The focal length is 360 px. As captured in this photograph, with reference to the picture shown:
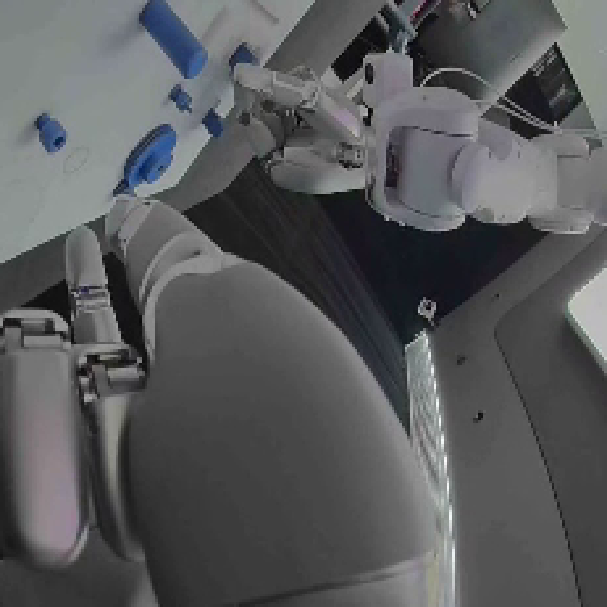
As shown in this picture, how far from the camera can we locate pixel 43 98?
0.12 m

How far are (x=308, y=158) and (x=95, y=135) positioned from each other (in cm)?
20.5

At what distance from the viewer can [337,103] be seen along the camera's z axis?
0.996 feet

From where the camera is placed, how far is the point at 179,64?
150 millimetres

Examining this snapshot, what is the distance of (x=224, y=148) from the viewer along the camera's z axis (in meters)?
0.56

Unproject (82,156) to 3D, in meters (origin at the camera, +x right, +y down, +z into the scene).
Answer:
(-0.152, -0.089, 0.210)

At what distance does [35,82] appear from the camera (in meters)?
0.11

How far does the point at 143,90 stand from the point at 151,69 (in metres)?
0.02

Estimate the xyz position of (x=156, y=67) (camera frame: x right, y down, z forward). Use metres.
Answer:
(-0.089, -0.129, 0.202)

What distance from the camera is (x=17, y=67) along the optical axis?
96 mm

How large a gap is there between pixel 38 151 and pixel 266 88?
194mm

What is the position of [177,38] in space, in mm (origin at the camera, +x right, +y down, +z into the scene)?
(-53, -104, 145)

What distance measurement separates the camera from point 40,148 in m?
0.14

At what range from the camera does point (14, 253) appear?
8.29 inches

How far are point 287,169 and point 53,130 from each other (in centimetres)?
24.6

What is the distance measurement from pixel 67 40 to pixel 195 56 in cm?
6.1

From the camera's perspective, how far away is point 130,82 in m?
0.19

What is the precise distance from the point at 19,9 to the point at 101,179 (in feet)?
0.64
